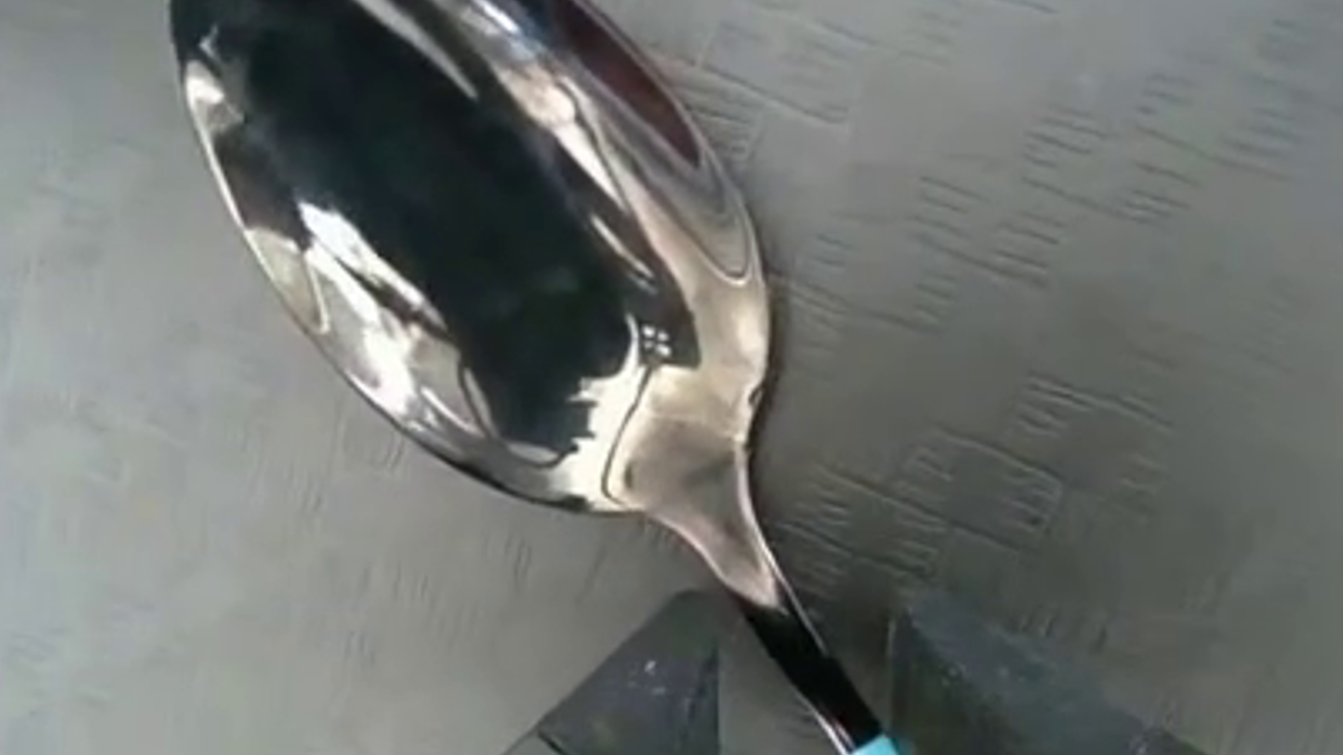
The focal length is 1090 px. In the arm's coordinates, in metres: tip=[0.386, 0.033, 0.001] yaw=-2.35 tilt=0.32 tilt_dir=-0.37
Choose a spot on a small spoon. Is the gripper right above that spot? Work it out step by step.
Small spoon: at (479, 225)
Spot straight below the gripper: (807, 655)
Gap right in the picture ≈ -0.032 m
Gap up in the picture ≈ 0.043 m
Picture right, in the arm's axes = (cos(yaw), sin(yaw)) = (cos(-2.35), sin(-2.35)) = (-0.703, -0.711)
Picture up, in the arm's axes = (-sin(yaw), cos(yaw)) = (0.711, -0.703)
Move = gap right × picture right + gap up × picture up = -0.032 × (-0.703, -0.711) + 0.043 × (0.711, -0.703) = (0.053, -0.007) m
Goal = tip + move = (0.386, 0.033) + (0.053, -0.007) = (0.439, 0.026) m
Length of the move = √(0.053² + (-0.007)²) = 0.053 m
Lined up (within 0.02 m)? 0.053 ≥ 0.02, so no
